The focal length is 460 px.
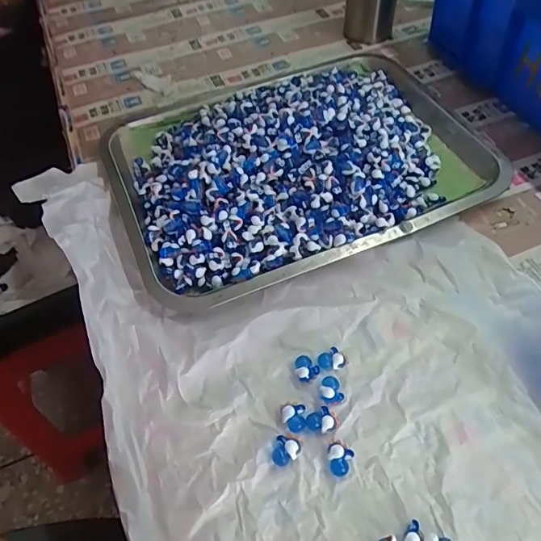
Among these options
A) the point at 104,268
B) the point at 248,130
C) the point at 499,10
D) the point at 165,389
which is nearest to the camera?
the point at 165,389

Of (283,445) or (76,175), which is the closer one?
(283,445)

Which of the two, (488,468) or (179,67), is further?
(179,67)

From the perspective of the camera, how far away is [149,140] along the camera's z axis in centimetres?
49.8

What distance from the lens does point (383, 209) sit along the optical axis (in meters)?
0.40

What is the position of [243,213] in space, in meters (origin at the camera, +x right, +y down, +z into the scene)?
(-0.023, -0.049, 0.390)

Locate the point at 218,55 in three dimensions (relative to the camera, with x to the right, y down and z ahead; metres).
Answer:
(-0.071, -0.294, 0.621)

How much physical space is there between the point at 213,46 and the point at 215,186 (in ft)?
1.05

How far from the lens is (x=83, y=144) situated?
524 millimetres

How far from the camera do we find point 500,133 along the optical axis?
483 mm

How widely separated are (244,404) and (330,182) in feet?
0.67

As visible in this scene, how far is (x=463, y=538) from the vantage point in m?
0.27

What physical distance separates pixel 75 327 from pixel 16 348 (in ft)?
0.27

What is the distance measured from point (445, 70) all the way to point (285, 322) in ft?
1.30

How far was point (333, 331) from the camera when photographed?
355 millimetres

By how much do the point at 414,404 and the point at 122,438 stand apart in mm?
203

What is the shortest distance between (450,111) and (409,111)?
50mm

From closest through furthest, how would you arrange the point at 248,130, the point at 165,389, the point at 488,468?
the point at 488,468
the point at 165,389
the point at 248,130

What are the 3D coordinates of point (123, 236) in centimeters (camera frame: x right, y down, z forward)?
(-13.6, -3.1, 42.1)

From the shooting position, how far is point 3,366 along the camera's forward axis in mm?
650

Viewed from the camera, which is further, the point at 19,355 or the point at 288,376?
the point at 19,355

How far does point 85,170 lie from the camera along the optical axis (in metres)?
0.45

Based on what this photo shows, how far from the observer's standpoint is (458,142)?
0.47 metres
